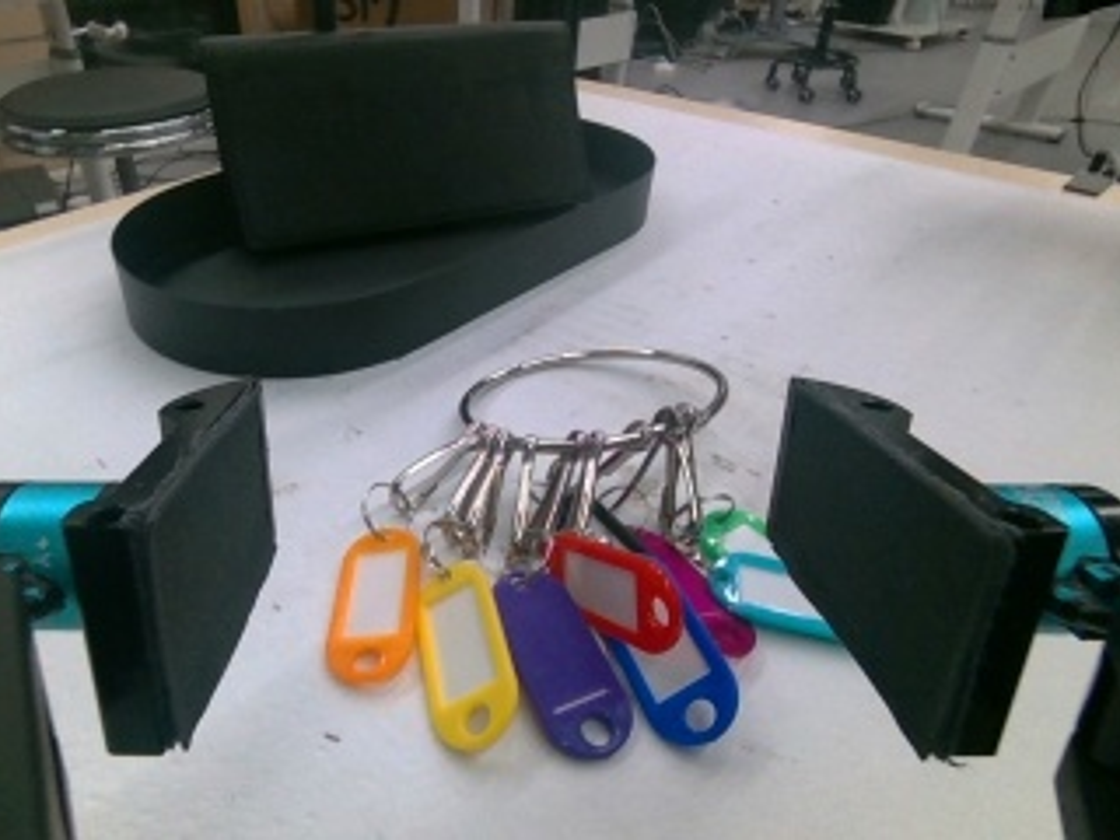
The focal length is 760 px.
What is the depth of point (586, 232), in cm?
35.8
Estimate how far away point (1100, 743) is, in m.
0.067
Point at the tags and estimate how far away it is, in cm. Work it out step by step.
Pixel: (537, 631)
Edge pixels: (519, 571), (606, 759)
Size in the image = sqrt((606 - 519)^2 + (759 - 571)^2) = 207 px
Real size ≈ 4.8 cm
Distance = focal length * real size / size in the image = 760 * 4.8 / 207 = 17.6 cm
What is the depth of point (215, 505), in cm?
8.3
